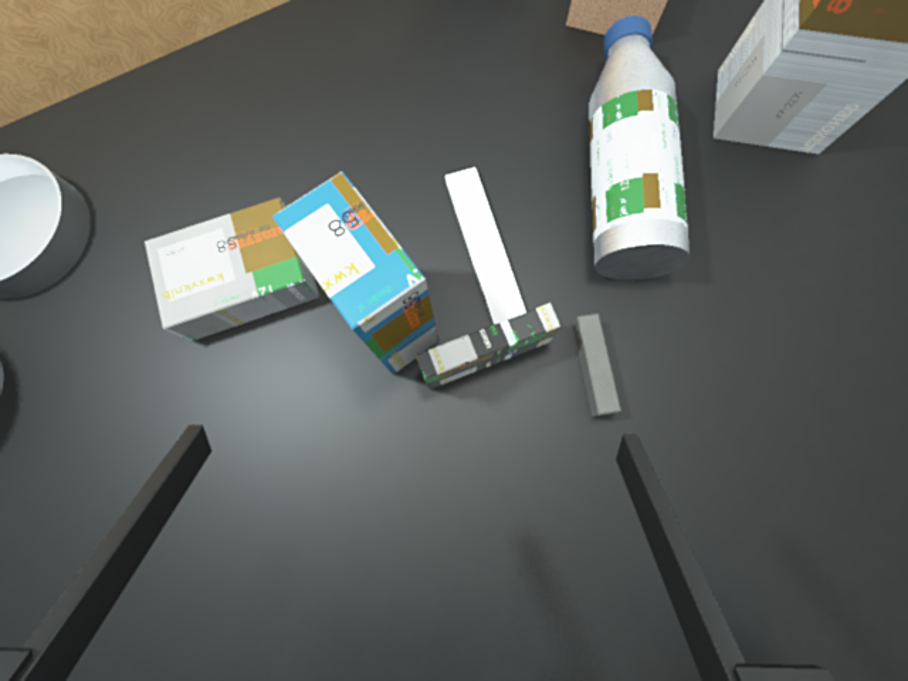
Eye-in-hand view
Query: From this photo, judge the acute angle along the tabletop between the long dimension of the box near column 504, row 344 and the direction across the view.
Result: 21°
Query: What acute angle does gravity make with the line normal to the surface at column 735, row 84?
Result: 90°
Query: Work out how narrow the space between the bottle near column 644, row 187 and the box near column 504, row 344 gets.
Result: 4 centimeters
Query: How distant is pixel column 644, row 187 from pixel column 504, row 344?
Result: 12 centimeters
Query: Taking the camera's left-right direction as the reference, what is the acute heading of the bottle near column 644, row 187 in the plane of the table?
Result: 88°
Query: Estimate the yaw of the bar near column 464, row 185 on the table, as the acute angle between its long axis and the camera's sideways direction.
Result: 74°
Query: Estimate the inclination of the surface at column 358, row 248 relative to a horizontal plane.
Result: 0°
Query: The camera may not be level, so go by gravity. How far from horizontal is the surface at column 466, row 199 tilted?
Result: 0°
